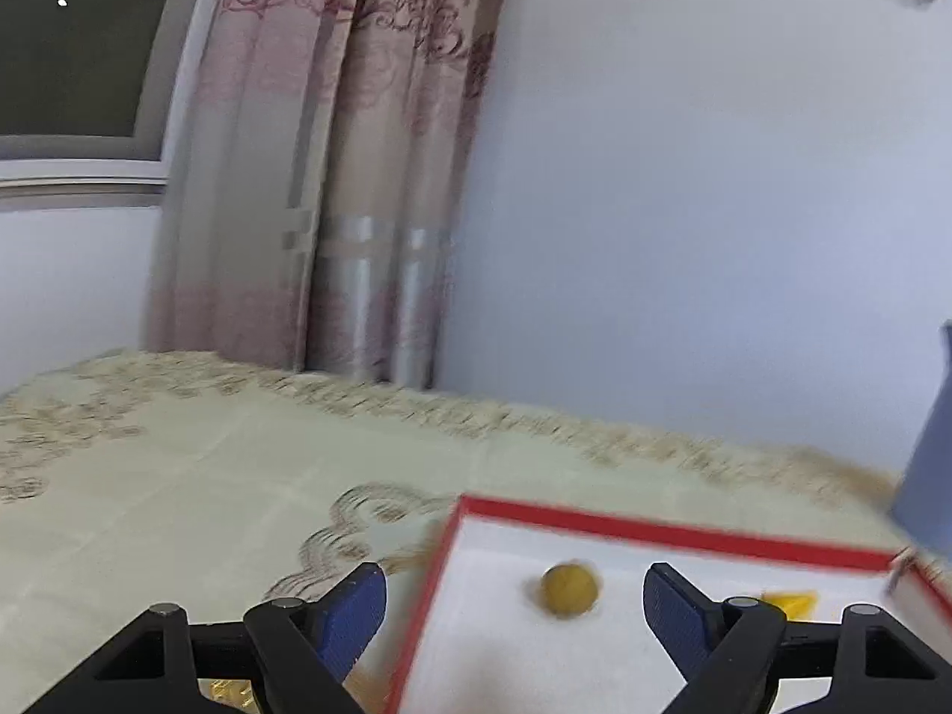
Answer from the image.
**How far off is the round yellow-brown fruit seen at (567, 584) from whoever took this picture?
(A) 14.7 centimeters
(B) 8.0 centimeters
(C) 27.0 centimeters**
C

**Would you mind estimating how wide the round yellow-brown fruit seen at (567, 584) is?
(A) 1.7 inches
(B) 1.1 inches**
B

